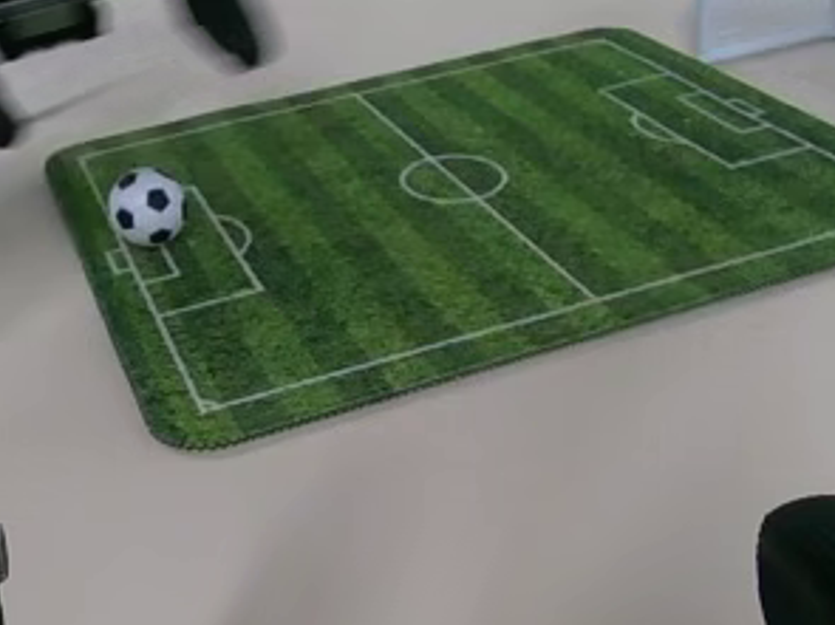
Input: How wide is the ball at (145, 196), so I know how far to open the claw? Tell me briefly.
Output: To fit around the ball at (145, 196), the fingers should spread 0.021 m.
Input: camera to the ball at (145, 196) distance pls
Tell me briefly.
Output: The ball at (145, 196) appears at a camera distance of 0.320 m.
